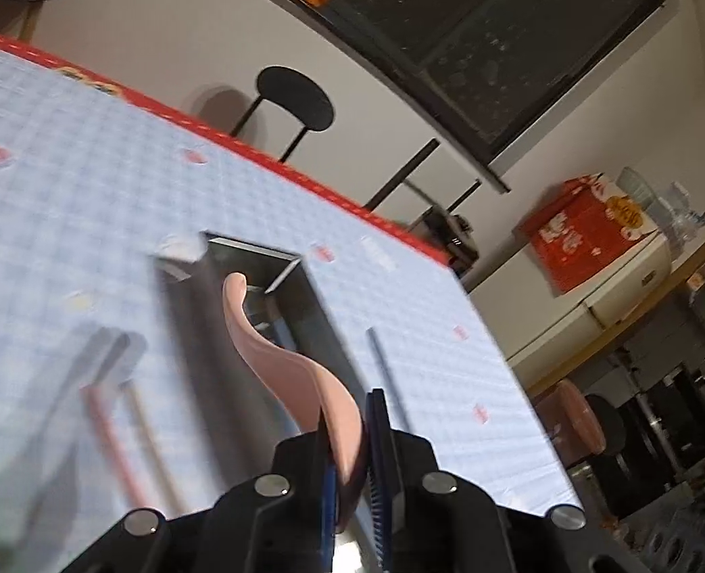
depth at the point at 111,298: 0.23 meters.
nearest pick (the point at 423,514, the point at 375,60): The point at 423,514.
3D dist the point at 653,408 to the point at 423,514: 4.01 meters.
